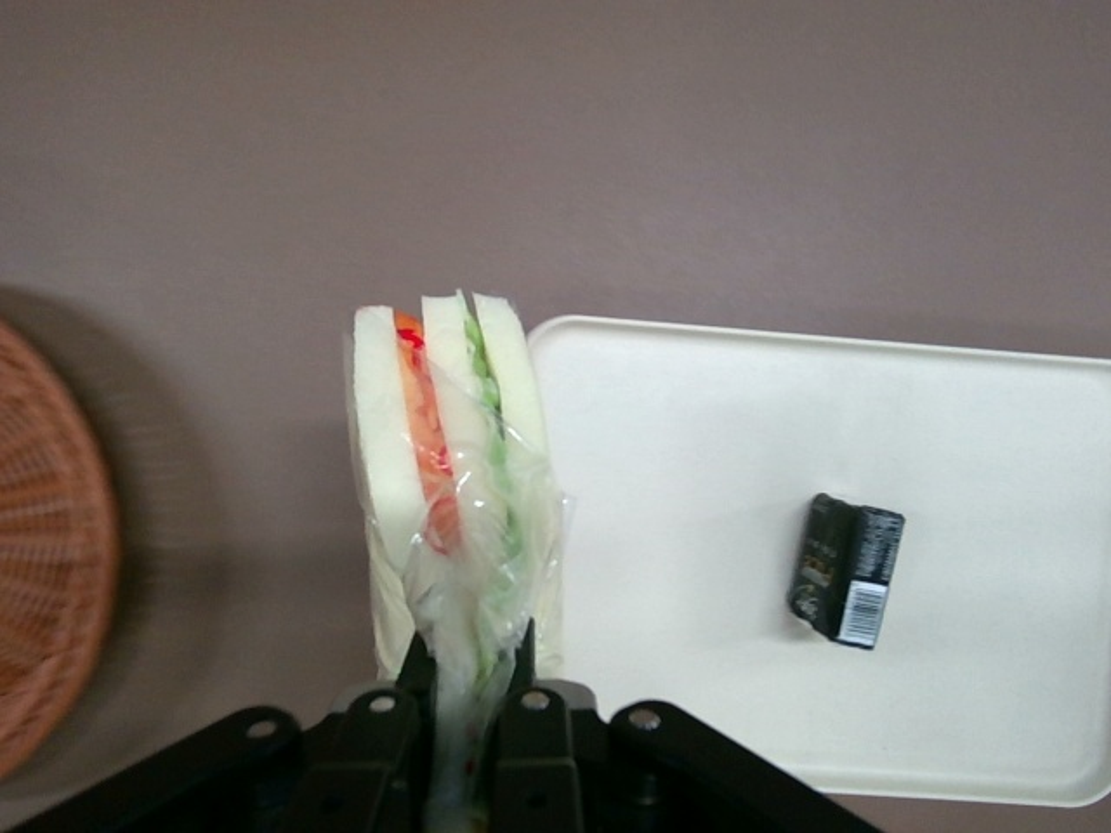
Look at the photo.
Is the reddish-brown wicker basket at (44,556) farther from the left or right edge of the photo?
right
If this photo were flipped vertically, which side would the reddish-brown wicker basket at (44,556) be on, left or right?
left
